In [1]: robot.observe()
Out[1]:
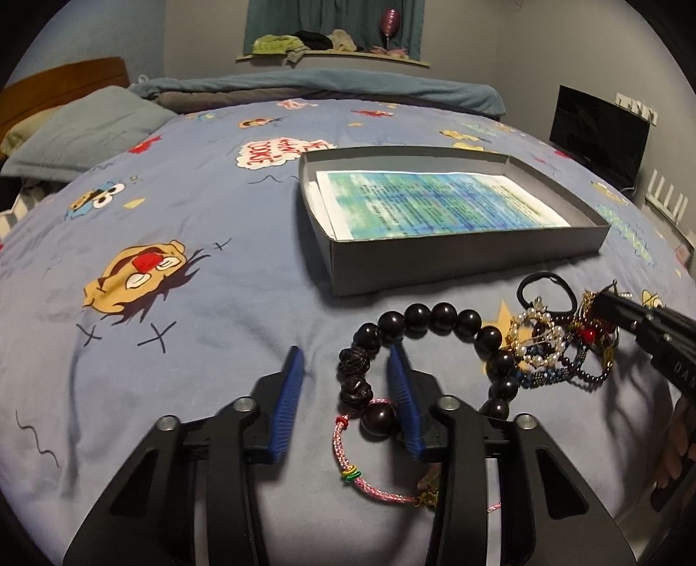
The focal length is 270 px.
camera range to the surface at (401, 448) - 9.6 centimeters
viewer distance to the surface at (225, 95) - 81.3 centimeters
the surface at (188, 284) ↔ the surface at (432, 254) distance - 14.8 centimeters
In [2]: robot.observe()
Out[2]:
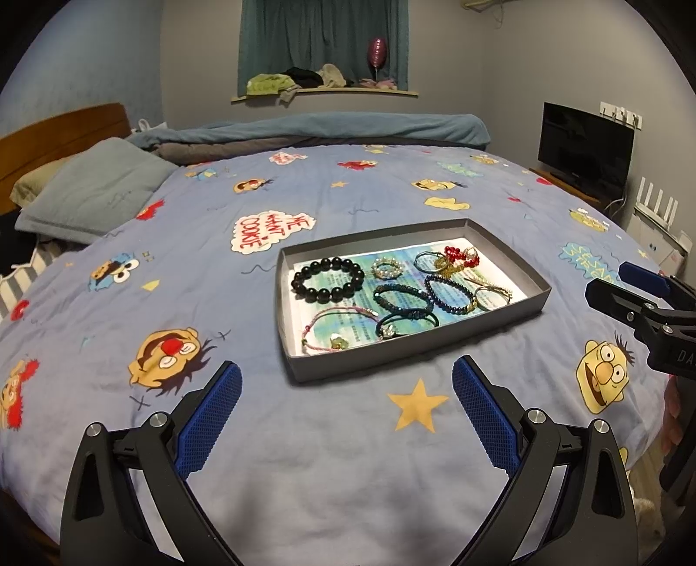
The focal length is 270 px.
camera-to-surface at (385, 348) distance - 21.8 centimeters
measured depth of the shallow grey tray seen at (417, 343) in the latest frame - 22.5 centimeters
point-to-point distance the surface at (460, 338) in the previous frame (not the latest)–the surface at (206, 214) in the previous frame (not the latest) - 23.2 centimeters
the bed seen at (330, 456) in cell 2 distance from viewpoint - 17.2 centimeters
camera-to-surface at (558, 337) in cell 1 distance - 12.5 centimeters
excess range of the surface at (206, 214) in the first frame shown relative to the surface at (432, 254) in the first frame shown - 7.8 centimeters
